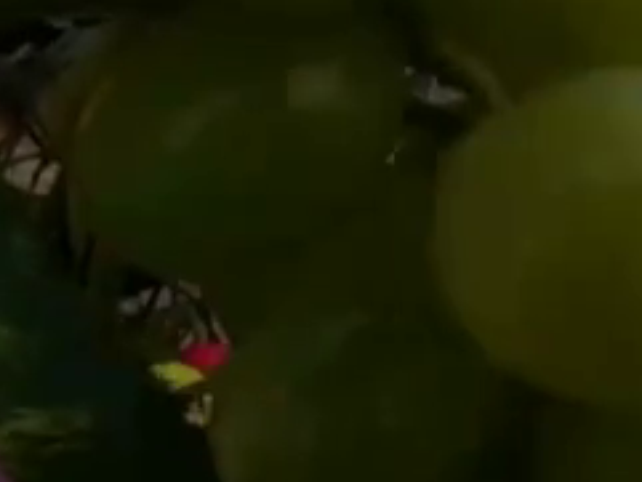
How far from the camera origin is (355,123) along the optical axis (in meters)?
0.08

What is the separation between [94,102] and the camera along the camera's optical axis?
0.08 m

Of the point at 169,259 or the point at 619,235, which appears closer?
the point at 619,235

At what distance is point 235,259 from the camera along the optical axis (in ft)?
0.27

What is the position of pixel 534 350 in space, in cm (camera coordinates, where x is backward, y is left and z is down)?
(-6.5, -1.6, 0.8)

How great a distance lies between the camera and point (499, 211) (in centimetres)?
6.5

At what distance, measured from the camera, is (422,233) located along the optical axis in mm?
78

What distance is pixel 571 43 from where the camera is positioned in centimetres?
7.1

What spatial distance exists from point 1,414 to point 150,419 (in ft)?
0.05

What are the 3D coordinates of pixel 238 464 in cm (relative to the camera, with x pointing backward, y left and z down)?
(-7.9, 0.7, 2.0)

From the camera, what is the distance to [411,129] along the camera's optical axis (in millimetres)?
79

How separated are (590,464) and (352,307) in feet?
0.08

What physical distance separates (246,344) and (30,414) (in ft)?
0.09

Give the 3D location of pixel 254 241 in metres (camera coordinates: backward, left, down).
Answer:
(-0.081, 0.006, 0.000)

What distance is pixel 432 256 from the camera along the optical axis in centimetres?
7.6

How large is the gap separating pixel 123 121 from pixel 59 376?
31 mm

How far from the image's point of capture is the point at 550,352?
6.4 cm

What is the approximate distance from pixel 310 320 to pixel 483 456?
0.065 feet
